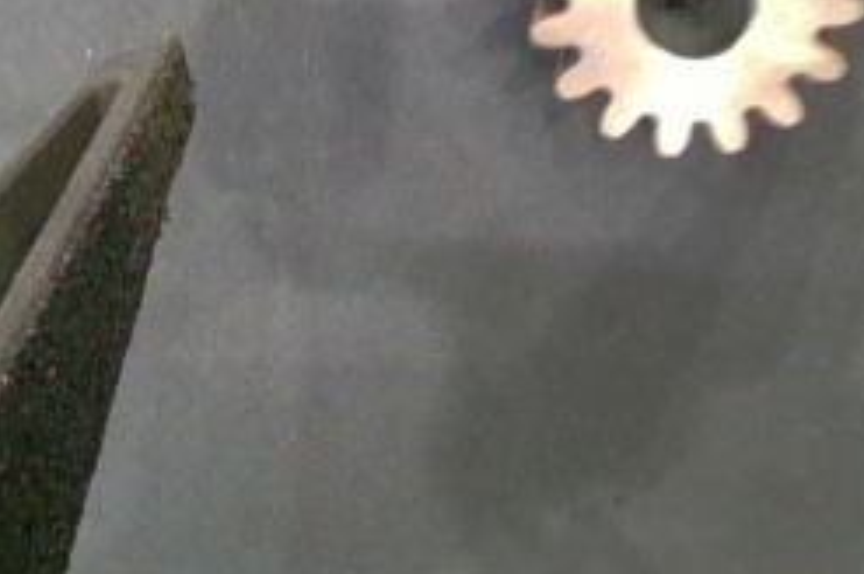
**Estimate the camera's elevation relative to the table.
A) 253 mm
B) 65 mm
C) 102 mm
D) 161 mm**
D)

